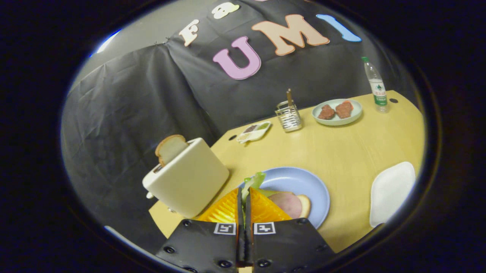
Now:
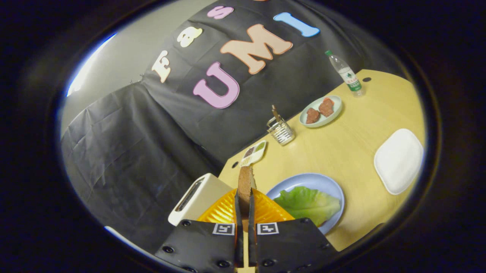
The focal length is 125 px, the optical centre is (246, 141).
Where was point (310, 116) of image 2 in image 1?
[324, 112]
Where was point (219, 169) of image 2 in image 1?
[215, 138]
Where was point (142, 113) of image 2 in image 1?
[157, 71]
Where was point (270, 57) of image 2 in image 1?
[302, 45]
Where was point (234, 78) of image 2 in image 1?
[258, 54]
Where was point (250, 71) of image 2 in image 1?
[277, 52]
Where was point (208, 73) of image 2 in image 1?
[233, 45]
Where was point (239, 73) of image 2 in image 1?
[265, 51]
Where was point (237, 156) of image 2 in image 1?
[238, 129]
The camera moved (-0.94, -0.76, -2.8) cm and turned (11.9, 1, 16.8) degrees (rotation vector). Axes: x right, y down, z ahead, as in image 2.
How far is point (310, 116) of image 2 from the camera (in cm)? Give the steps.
In image 1: (324, 112)
Lens distortion: too large to triangulate
Estimated depth: about 48.8 cm
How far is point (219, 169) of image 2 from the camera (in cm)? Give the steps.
In image 1: (215, 138)
Lens distortion: too large to triangulate
Estimated depth: about 104.4 cm
